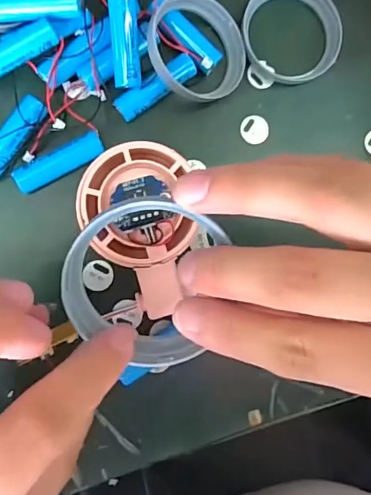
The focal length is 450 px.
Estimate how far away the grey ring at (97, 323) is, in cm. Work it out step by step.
Opposite edges: (73, 244), (229, 244)
True span ≈ 5.4 cm
Apparent span = 229 - 73 = 156 px
Depth = focal length · true span / apparent span = 450 · 5.4 / 156 = 15.6 cm
